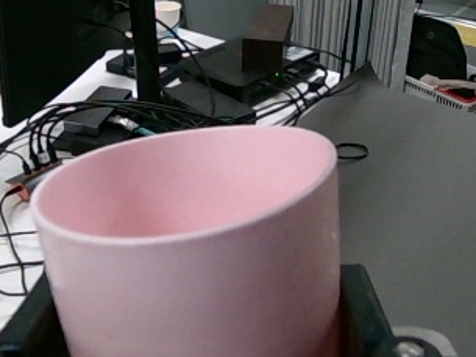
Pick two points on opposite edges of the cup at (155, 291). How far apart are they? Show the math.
Actual span: about 6.0 cm
Opposite edges: (52, 291), (339, 291)
Span in the image = 339 - 52 = 287 px
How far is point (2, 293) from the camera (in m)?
0.727
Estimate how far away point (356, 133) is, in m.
1.085
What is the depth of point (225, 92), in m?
1.159
